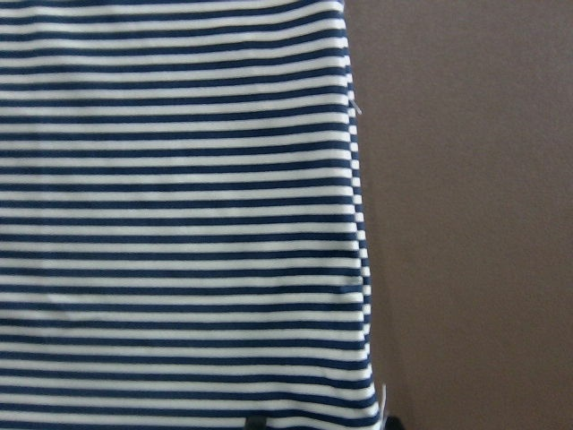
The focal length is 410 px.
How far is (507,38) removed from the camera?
0.156 meters

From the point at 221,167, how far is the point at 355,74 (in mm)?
63

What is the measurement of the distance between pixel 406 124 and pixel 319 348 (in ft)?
0.295

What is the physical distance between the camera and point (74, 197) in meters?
0.162

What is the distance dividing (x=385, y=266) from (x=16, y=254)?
0.471 feet

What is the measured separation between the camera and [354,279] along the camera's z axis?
153mm

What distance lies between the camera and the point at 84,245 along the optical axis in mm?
161

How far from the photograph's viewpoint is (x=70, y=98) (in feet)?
0.540

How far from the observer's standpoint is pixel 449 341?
6.04 inches

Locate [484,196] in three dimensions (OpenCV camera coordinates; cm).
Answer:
(7.4, -0.6, 15.5)

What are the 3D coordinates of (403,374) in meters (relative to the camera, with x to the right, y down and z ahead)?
(0.043, 0.060, 0.153)

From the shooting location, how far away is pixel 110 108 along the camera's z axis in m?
0.164

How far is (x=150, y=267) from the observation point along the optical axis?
0.159m

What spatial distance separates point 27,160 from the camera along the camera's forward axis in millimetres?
164

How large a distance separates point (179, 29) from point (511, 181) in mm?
142

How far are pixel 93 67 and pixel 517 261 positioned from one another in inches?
7.09

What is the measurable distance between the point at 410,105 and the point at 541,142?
0.051m

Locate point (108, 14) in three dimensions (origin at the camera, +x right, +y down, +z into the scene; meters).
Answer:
(-0.072, -0.080, 0.167)
